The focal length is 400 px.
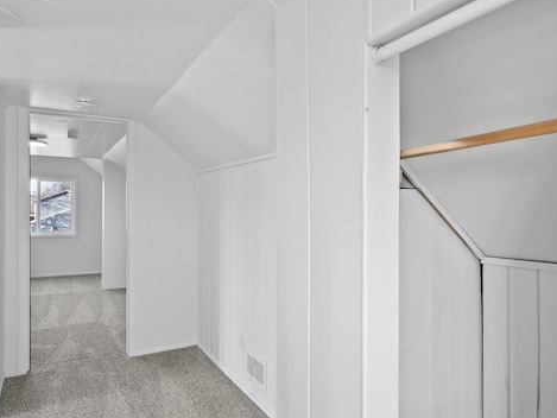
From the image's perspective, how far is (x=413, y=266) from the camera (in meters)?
1.72

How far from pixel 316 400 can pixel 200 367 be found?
7.28ft

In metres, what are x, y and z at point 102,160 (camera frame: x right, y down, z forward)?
(-2.97, -0.81, 6.83)

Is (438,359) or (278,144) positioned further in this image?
(438,359)

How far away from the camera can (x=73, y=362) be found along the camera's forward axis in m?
3.36

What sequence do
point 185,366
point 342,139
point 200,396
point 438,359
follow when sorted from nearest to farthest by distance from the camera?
1. point 342,139
2. point 438,359
3. point 200,396
4. point 185,366

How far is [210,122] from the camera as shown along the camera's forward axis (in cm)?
275

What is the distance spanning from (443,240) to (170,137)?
2496mm

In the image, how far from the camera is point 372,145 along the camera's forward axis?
1.11 meters

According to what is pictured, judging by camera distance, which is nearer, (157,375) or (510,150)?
(510,150)

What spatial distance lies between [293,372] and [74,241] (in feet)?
24.6

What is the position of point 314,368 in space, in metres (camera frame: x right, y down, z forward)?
(0.12, 0.53, 1.31)

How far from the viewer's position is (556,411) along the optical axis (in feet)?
5.42

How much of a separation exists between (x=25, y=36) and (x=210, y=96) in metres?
0.95

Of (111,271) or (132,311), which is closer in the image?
(132,311)

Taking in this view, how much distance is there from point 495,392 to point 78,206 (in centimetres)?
777

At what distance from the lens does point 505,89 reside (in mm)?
1147

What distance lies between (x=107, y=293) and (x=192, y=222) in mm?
3136

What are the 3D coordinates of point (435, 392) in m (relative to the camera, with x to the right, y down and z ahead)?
(0.70, 0.83, 1.78)

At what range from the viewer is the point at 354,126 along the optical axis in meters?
1.14

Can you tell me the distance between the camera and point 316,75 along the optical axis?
51.0 inches

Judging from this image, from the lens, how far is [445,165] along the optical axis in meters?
1.57

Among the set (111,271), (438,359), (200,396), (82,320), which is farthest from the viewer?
(111,271)
